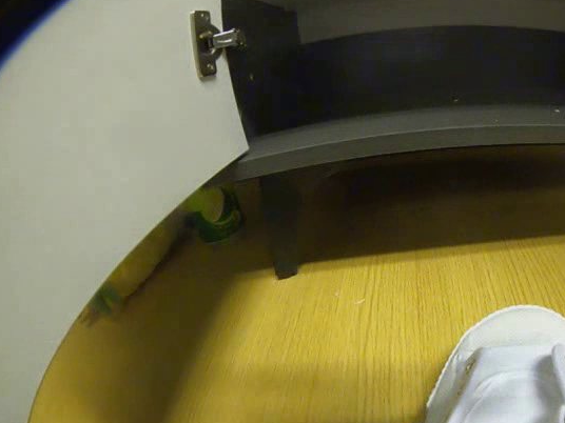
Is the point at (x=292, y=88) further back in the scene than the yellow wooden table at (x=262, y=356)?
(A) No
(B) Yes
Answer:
B
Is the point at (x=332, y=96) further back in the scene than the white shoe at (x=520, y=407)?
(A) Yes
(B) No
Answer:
A
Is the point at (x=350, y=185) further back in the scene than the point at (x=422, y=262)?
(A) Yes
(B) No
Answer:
A
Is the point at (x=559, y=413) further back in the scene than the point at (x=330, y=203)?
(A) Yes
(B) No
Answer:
B
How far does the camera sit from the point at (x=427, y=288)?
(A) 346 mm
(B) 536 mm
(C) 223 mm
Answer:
C
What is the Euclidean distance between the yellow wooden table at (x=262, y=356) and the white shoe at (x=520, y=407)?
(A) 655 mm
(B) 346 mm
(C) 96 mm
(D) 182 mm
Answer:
D
